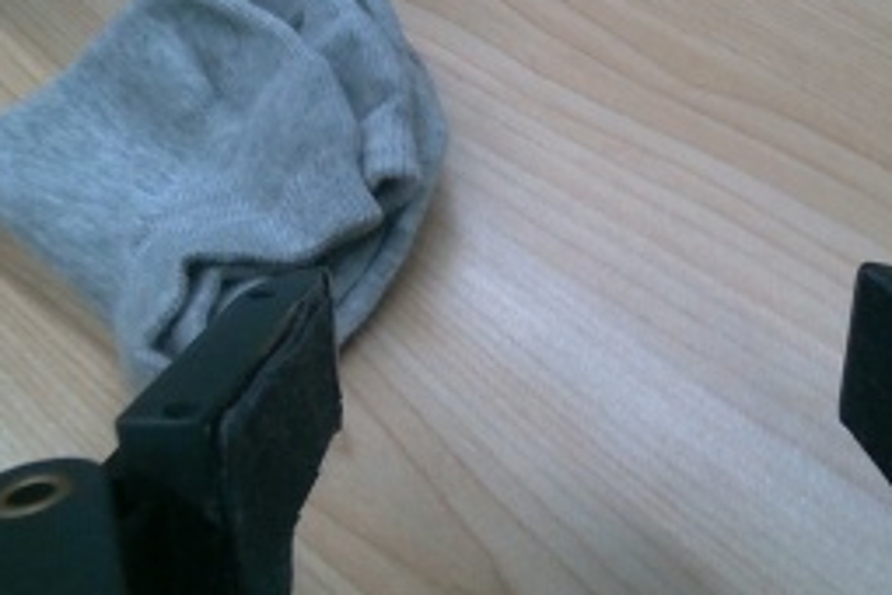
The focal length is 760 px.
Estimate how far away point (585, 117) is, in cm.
18.7
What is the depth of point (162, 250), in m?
0.131
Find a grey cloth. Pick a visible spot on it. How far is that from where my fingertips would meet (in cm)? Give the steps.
Where the fingertips would meet: pixel (590, 303), depth ~ 11.2 cm
Grey cloth: pixel (218, 159), depth ~ 15.4 cm
Ahead = object depth - fingertip depth = 15.4 - 11.2 = 4.2 cm
Right of the fingertips ~ -7.2 cm
Down from the fingertips ~ -2.7 cm
Straight-line distance = sqrt(ahead**2 + right**2 + down**2) = sqrt(4.2**2 + (-7.2)**2 + (-2.7)**2) = 8.8 cm
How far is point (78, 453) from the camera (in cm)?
13.8
